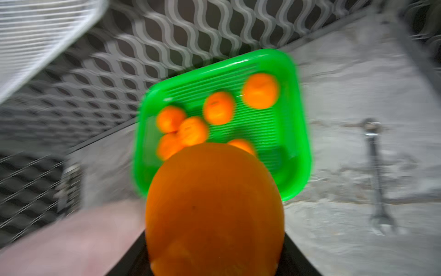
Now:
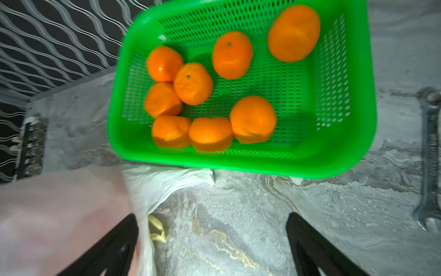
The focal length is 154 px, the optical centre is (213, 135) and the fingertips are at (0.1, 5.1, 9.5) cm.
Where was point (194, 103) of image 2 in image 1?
[194, 146]
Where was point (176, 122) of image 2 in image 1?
[181, 163]
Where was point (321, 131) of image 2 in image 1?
[289, 160]
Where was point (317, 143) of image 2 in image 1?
[285, 172]
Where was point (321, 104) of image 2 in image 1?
[287, 138]
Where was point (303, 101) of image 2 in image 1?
[277, 136]
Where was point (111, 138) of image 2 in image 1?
[134, 179]
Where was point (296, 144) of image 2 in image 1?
[275, 172]
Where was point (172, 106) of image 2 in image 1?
[177, 151]
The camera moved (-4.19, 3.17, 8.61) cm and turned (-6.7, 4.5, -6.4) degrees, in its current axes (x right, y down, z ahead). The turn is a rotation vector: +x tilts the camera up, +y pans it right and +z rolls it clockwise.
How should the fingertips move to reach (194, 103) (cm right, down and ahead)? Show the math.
Match in image 1: (194, 146)
Lens distortion: small, but non-square pixels can throw off triangulation
Depth by eye ~ 30.0 cm
Right of the camera ~ -3.8 cm
Down from the camera ~ -5.7 cm
Offset = (right, down, depth) - fingertips = (-3.8, -5.7, 30.0) - (0.1, 5.1, 9.5) = (-3.9, -10.8, 20.5) cm
Would the fingertips close on that exact spot? no
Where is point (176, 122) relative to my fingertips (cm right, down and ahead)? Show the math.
Match in image 1: (181, 163)
Lens distortion: small, but non-square pixels can throw off triangulation
Depth by eye ~ 26.3 cm
Right of the camera = (x - centre x) * depth / focal length = (176 - 213) * 26.3 / 154 = -6.3 cm
Down from the camera = (y - centre y) * depth / focal length = (122 - 135) * 26.3 / 154 = -2.2 cm
Offset = (right, down, depth) - fingertips = (-6.3, -2.2, 26.3) - (0.1, 5.1, 9.5) = (-6.4, -7.3, 16.8) cm
Would the fingertips close on that exact spot? no
